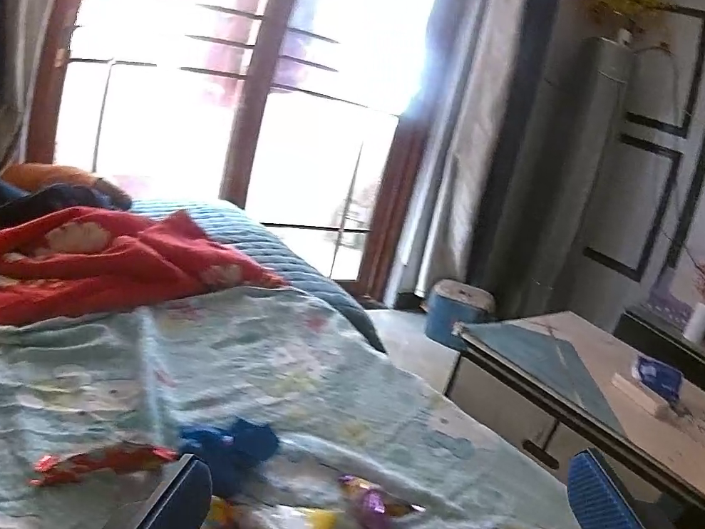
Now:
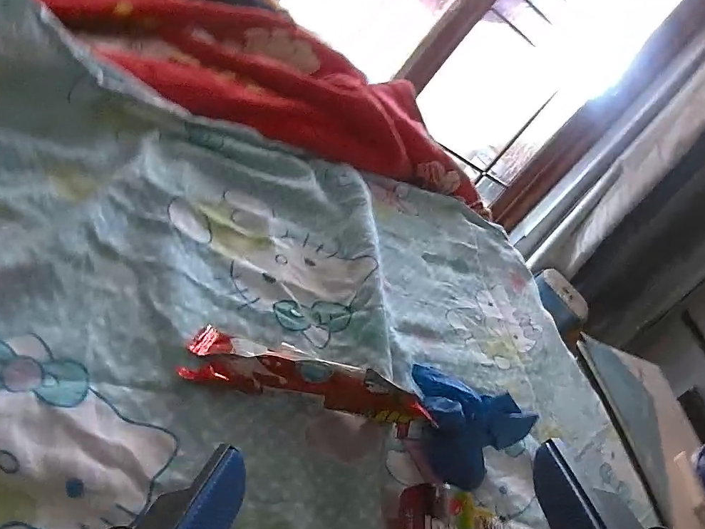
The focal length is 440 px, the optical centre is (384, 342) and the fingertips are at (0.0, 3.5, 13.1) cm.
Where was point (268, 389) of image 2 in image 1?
[81, 475]
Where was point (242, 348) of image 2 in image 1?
[63, 459]
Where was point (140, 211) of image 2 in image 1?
[0, 404]
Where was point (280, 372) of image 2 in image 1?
[82, 463]
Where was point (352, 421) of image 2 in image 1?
[138, 478]
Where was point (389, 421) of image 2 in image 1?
[151, 468]
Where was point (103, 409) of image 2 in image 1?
[1, 514]
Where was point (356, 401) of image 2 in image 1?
[129, 463]
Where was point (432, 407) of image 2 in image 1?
[171, 450]
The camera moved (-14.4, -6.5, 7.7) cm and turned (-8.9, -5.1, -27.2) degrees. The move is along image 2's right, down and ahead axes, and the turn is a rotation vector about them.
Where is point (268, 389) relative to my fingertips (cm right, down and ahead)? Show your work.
Same point in image 1: (81, 475)
Lens distortion: too large to triangulate
Depth by eye ≈ 18.2 cm
Right of the camera = (x - centre x) × depth / focal length = (268 - 384) × 18.2 / 440 = -4.8 cm
Down from the camera = (y - centre y) × depth / focal length = (389 - 342) × 18.2 / 440 = 1.9 cm
From the fingertips = (right, down, depth) - fingertips = (-4.8, 1.9, 18.2) - (0.0, 3.5, 13.1) = (-4.8, -1.6, 5.1) cm
Between the fingers? no
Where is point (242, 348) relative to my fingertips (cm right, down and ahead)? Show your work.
Same point in image 1: (63, 459)
Lens distortion: too large to triangulate
Depth by eye ≈ 18.2 cm
Right of the camera ≈ -6.1 cm
Down from the camera ≈ 0.3 cm
From the fingertips = (right, down, depth) - fingertips = (-6.1, 0.3, 18.2) - (0.0, 3.5, 13.1) = (-6.1, -3.2, 5.1) cm
Between the fingers? no
